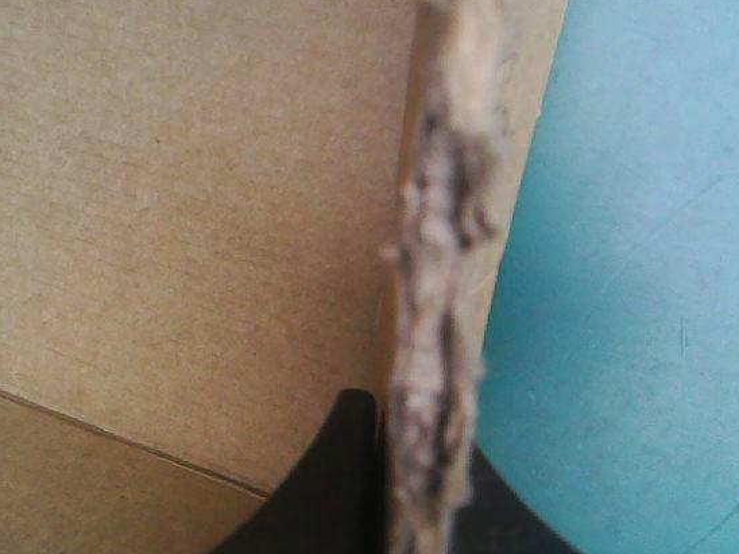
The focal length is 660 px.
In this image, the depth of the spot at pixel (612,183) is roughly 19.6 cm.
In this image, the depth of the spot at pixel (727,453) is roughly 20.0 cm.
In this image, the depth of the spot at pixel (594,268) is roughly 20.1 cm.
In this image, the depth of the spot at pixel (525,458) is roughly 21.4 cm.
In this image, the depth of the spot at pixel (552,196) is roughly 20.1 cm.
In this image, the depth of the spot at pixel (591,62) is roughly 19.3 cm.
